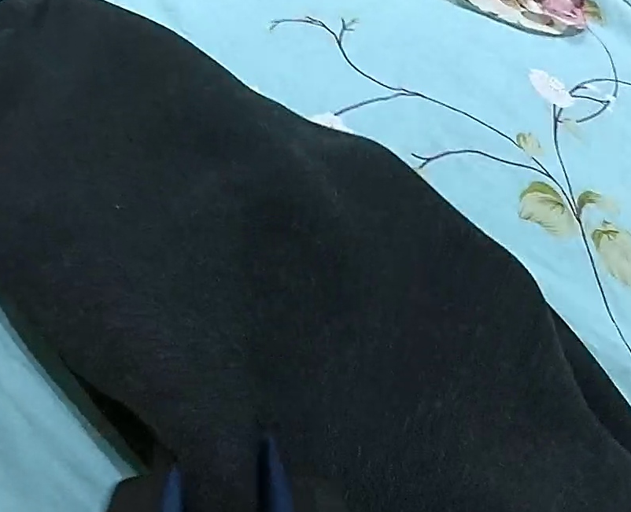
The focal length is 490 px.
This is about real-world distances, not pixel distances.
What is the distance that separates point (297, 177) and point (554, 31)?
0.949 ft

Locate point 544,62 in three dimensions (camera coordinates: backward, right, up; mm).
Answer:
(-294, 165, 137)

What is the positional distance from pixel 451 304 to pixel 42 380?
144 mm

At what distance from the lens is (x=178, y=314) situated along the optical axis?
137mm

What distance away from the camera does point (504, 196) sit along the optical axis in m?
0.22

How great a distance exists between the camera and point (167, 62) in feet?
0.66

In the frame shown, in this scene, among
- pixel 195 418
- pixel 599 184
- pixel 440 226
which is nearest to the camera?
pixel 195 418

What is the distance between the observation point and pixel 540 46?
11.98 inches

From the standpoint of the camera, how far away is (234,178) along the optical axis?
0.535 ft

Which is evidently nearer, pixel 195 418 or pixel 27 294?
pixel 195 418

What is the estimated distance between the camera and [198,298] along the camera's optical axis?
14.1cm

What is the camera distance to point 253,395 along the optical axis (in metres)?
0.13

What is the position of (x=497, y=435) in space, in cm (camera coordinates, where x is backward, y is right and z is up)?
(-13.0, 5.6, -5.1)

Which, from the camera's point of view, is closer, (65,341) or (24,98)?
(65,341)

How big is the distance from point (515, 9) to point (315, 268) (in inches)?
12.33

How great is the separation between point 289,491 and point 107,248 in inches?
4.00

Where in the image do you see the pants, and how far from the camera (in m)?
(268,267), 0.148 m

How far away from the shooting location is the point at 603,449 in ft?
0.43
